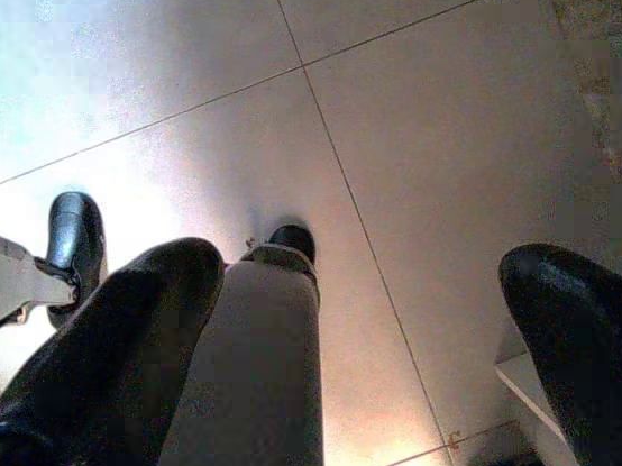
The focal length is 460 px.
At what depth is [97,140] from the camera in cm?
60.8

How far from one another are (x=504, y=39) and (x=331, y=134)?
0.258m

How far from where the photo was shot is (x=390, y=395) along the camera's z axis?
2.086ft

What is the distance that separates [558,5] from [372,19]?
0.247 m

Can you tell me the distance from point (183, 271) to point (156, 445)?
0.029 metres

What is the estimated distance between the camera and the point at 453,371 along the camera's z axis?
62.7 centimetres

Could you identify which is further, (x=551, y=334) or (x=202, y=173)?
(x=202, y=173)

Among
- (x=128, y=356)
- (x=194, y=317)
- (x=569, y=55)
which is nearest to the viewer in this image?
(x=128, y=356)

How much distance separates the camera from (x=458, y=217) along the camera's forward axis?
1.960 feet

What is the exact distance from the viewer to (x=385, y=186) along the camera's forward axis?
1.959 feet

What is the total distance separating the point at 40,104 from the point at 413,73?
19.68 inches

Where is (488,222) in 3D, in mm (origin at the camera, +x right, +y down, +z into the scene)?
(238, -14, 597)

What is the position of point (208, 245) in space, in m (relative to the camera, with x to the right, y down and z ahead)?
(-0.024, 0.003, 0.109)

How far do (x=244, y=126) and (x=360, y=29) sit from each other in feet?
0.649

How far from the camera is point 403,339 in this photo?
624 mm

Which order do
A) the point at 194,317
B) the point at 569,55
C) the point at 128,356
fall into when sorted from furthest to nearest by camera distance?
the point at 569,55 → the point at 194,317 → the point at 128,356

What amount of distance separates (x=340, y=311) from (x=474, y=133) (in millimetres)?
298

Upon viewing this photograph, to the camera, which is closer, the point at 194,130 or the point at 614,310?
the point at 614,310

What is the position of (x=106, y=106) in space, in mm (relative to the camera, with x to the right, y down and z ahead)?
(-274, -170, 603)

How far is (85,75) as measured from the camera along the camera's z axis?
0.600 m

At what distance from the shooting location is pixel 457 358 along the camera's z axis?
0.624 m

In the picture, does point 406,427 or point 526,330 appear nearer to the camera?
point 526,330

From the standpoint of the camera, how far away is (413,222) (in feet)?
1.972
